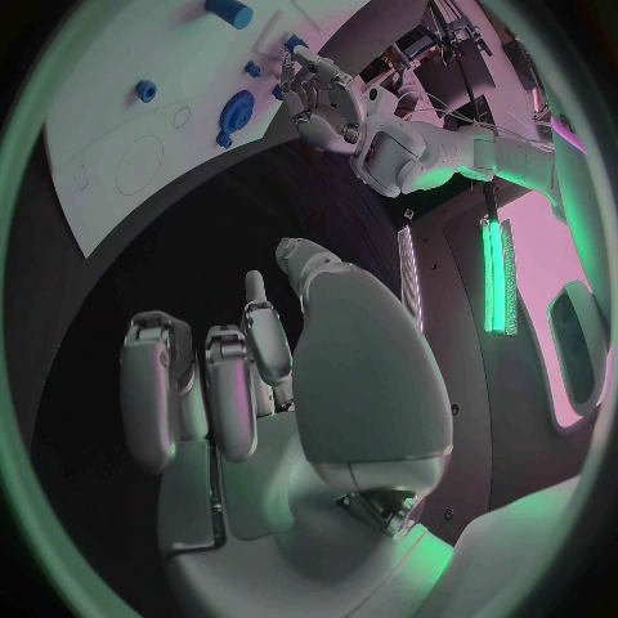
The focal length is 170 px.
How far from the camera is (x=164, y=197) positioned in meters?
0.206

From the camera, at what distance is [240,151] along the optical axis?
0.328 meters

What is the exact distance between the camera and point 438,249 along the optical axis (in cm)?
195.7

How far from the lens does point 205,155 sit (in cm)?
20.9

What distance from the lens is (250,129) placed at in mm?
262

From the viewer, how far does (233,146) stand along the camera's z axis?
0.265 metres

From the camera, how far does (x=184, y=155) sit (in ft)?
0.549

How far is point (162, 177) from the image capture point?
0.157 m
